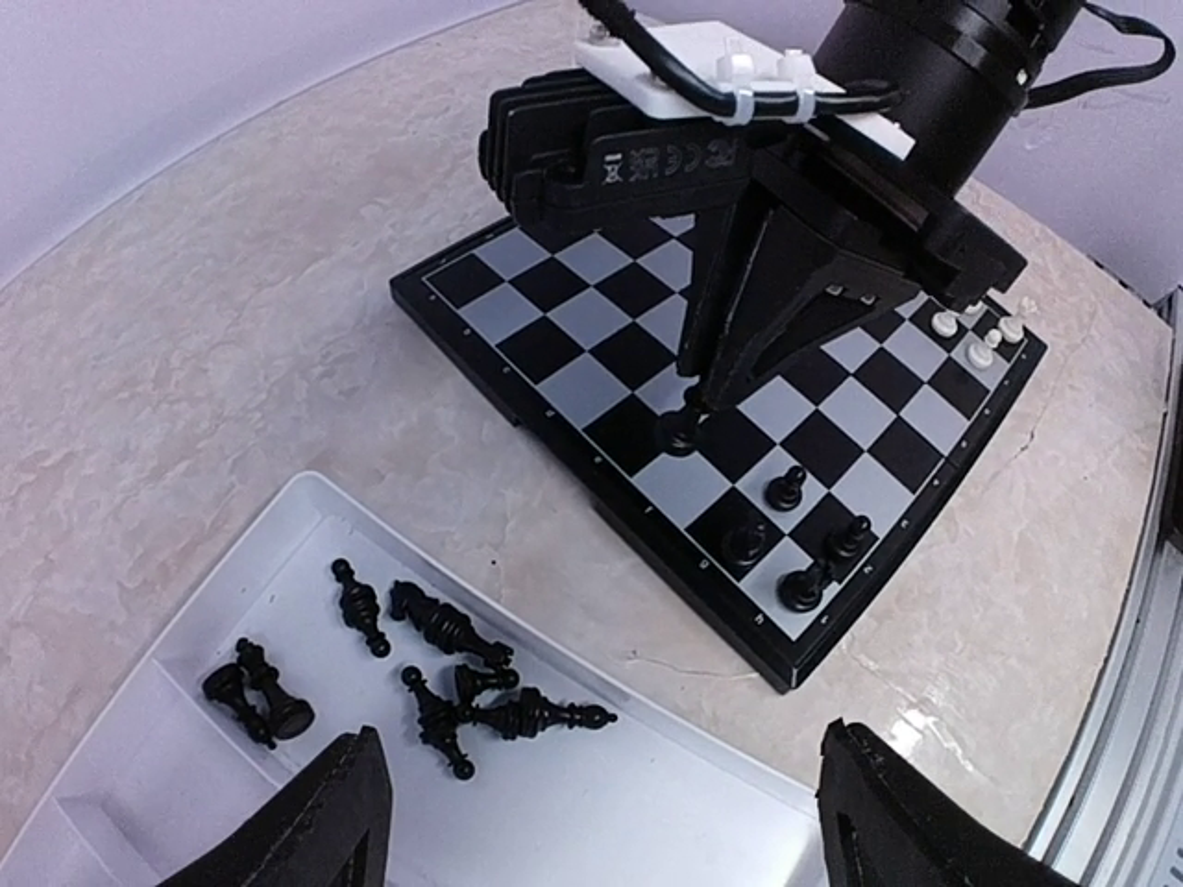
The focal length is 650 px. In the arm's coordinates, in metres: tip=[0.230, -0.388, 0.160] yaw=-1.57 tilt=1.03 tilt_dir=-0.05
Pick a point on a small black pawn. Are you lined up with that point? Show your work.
Small black pawn: at (289, 716)
Where the gripper would land if lowered straight down: (572, 798)
Offset right in the picture ≈ -0.109 m
Offset up in the picture ≈ 0.024 m
Picture right, in the arm's axes = (cos(yaw), sin(yaw)) = (cos(-1.57), sin(-1.57)) = (0.001, -1.000)
Picture up, in the arm's axes = (-sin(yaw), cos(yaw)) = (1.000, 0.001)
Move = offset right × picture right + offset up × picture up = -0.109 × (0.001, -1.000) + 0.024 × (1.000, 0.001) = (0.024, 0.109) m
Target = tip + move = (0.230, -0.388) + (0.024, 0.109) = (0.254, -0.279) m
Length of the move = √(0.024² + 0.109²) = 0.112 m
Lined up (within 0.02 m)? 0.112 ≥ 0.02, so no
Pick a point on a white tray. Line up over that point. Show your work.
White tray: at (647, 802)
Where the gripper would land if lowered straight down: (572, 798)
Offset right in the picture ≈ 0.028 m
Offset up in the picture ≈ -0.002 m
Picture right, in the arm's axes = (cos(yaw), sin(yaw)) = (cos(-1.57), sin(-1.57)) = (0.001, -1.000)
Picture up, in the arm's axes = (-sin(yaw), cos(yaw)) = (1.000, 0.001)
Move = offset right × picture right + offset up × picture up = 0.028 × (0.001, -1.000) + (-0.002) × (1.000, 0.001) = (-0.002, -0.028) m
Target = tip + move = (0.230, -0.388) + (-0.002, -0.028) = (0.228, -0.416) m
Length of the move = √((-0.002)² + (-0.028)²) = 0.028 m
Lined up already (within 0.02 m)? 0.028 ≥ 0.02, so no
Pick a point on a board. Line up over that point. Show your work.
Board: at (561, 324)
Where the gripper would land if lowered straight down: (572, 798)
Offset right in the picture ≈ -0.006 m
Offset up in the picture ≈ 0.215 m
Picture right, in the arm's axes = (cos(yaw), sin(yaw)) = (cos(-1.57), sin(-1.57)) = (0.001, -1.000)
Picture up, in the arm's axes = (-sin(yaw), cos(yaw)) = (1.000, 0.001)
Move = offset right × picture right + offset up × picture up = -0.006 × (0.001, -1.000) + 0.215 × (1.000, 0.001) = (0.215, 0.006) m
Target = tip + move = (0.230, -0.388) + (0.215, 0.006) = (0.445, -0.382) m
Length of the move = √(0.215² + 0.006²) = 0.215 m
Lined up already (within 0.02 m)? 0.215 ≥ 0.02, so no
